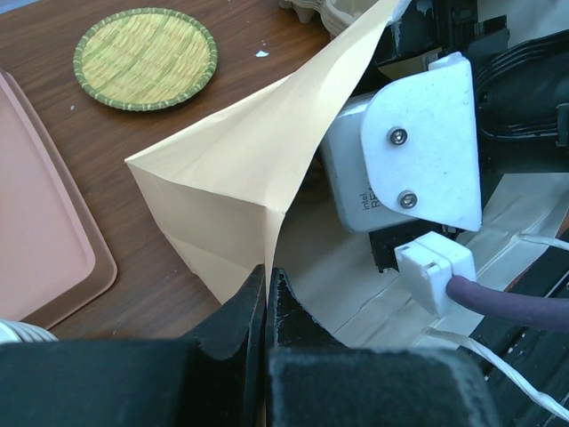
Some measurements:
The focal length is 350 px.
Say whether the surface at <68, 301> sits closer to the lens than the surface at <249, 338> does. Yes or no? No
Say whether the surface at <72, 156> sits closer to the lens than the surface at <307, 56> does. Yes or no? Yes
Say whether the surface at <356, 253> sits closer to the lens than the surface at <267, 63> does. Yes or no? Yes
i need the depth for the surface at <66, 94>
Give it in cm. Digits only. 43.7
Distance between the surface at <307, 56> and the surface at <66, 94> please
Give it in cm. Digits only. 32.6
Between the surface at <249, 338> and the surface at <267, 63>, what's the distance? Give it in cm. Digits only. 47.6
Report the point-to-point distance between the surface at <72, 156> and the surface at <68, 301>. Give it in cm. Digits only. 18.0
